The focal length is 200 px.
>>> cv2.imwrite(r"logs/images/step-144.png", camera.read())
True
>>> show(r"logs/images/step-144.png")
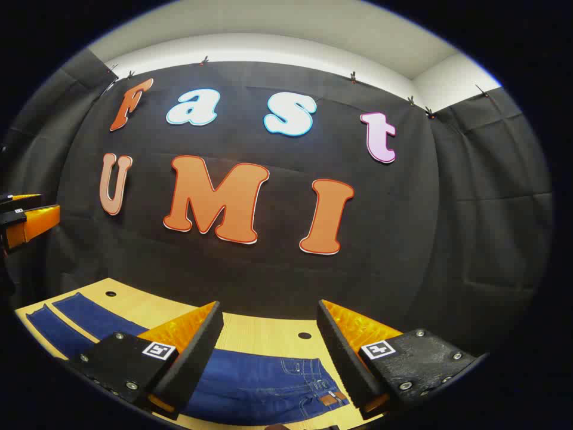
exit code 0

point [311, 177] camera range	60.4 cm
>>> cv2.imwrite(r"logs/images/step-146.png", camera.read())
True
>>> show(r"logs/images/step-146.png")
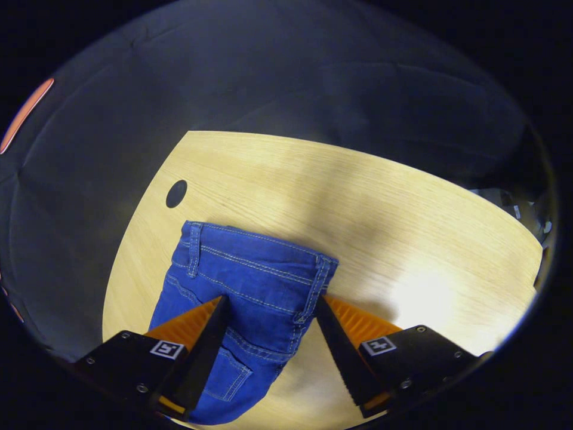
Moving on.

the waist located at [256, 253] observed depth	14.8 cm
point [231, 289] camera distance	14.0 cm
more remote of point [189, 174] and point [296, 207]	point [189, 174]
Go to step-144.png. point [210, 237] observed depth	57.2 cm
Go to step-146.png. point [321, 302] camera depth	12.6 cm
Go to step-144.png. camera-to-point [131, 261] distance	53.8 cm
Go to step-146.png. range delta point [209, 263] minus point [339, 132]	-37.4 cm
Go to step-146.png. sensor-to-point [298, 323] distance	11.8 cm
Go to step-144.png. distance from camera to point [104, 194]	49.6 cm
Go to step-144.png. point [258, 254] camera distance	59.7 cm
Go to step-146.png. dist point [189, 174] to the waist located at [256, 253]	22.2 cm
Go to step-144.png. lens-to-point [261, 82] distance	56.8 cm
